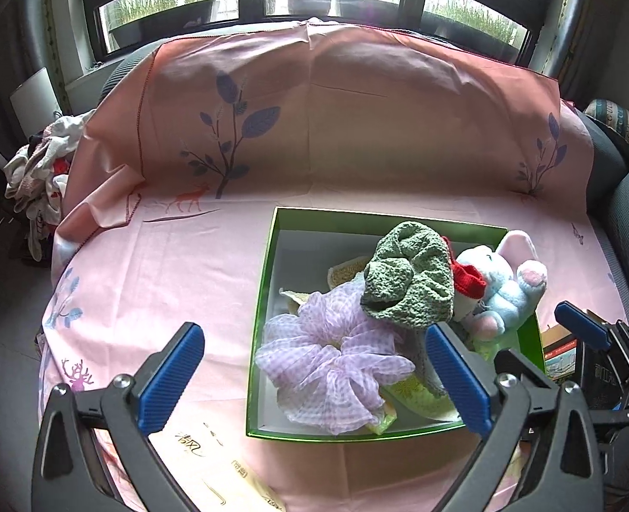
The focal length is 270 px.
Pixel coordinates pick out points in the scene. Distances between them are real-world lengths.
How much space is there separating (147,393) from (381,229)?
249 mm

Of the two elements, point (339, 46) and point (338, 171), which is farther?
point (338, 171)

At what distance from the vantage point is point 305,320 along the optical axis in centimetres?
19.2

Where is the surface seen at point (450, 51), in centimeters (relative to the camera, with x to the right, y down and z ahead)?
(23.5, -35.3, 30.9)

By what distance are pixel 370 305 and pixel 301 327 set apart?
0.05 meters

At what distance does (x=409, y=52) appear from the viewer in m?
0.30

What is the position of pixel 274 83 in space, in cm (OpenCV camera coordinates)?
(-5.6, -23.5, 30.4)

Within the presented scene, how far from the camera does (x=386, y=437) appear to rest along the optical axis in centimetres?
14.7

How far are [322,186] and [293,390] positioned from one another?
0.966 ft

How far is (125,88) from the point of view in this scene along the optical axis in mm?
263

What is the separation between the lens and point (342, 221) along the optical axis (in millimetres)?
261

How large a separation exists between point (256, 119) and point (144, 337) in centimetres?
31.5

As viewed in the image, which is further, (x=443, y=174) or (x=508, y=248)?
(x=443, y=174)

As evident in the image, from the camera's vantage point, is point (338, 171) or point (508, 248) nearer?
point (508, 248)

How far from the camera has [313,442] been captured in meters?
0.15

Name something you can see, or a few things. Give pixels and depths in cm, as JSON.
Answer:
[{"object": "elephant", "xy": [502, 286], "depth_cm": 20.5}, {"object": "green box", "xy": [270, 251], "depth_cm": 22.7}, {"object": "tissue packet", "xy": [214, 463], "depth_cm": 14.4}, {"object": "lilac scrunchie", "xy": [334, 368], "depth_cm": 16.1}, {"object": "pink printed sheet", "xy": [166, 260], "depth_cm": 28.7}]

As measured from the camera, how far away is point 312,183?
0.39 meters

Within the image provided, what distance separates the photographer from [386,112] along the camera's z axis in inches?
13.29
